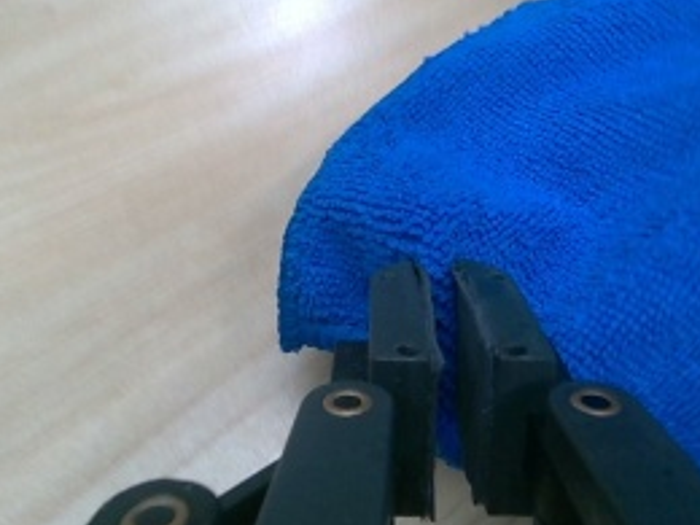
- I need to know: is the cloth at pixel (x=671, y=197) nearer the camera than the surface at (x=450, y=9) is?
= yes
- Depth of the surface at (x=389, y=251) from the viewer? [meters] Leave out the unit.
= 0.100
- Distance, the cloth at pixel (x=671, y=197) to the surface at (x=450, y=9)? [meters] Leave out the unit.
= 0.113
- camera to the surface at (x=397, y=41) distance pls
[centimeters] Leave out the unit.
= 19.6
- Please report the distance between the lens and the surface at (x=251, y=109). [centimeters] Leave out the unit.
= 18.2
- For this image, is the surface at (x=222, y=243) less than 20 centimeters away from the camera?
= yes
